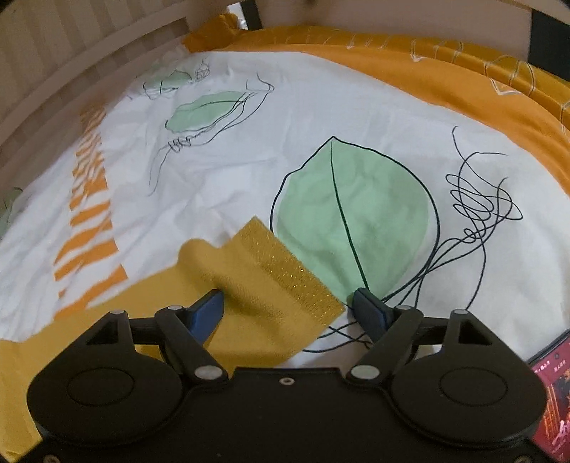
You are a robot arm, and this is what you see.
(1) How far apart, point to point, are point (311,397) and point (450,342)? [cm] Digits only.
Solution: 4.3
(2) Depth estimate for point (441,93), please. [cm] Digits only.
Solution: 20.3
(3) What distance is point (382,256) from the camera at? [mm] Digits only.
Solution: 127
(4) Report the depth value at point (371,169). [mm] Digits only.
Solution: 164
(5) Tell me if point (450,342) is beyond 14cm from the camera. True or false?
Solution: false
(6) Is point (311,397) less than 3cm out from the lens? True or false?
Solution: false
